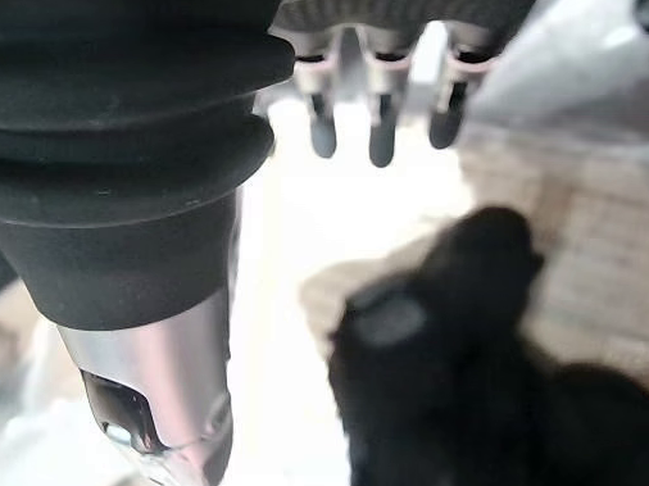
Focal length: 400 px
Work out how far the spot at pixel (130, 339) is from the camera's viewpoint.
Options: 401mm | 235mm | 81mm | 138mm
81mm
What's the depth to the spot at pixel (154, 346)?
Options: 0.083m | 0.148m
0.083m
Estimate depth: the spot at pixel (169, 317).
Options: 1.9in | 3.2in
3.2in
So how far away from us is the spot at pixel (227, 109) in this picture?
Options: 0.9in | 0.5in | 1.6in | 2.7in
2.7in
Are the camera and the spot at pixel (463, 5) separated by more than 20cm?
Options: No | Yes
No
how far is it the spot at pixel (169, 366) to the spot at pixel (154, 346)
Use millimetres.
6mm.
